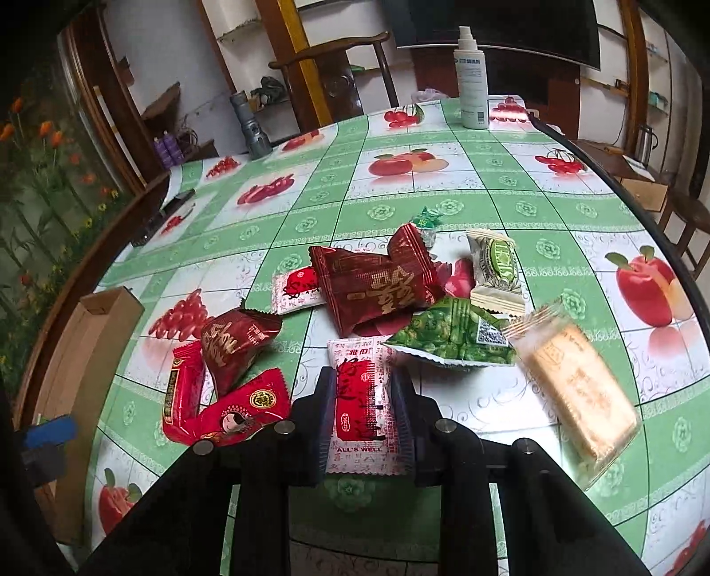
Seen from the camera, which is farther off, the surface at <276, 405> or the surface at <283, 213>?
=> the surface at <283, 213>
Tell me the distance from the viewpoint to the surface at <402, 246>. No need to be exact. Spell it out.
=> fourteen centimetres
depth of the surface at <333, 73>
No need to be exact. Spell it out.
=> seventy-three centimetres
